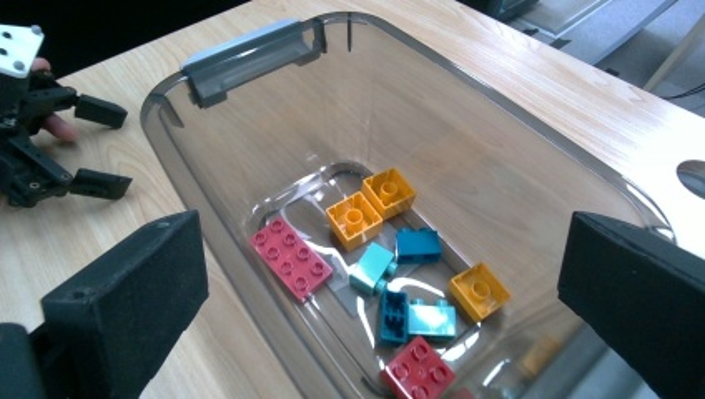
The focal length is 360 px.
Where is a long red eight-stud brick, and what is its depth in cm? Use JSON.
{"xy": [291, 258], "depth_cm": 26.5}
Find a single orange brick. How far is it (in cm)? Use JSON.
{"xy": [479, 291], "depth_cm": 25.3}
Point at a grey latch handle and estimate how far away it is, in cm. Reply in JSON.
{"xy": [250, 57], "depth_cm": 23.1}
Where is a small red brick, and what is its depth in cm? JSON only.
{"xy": [419, 366], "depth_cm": 21.6}
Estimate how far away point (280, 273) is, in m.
0.259
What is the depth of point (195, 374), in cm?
23.5
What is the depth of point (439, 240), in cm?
28.5
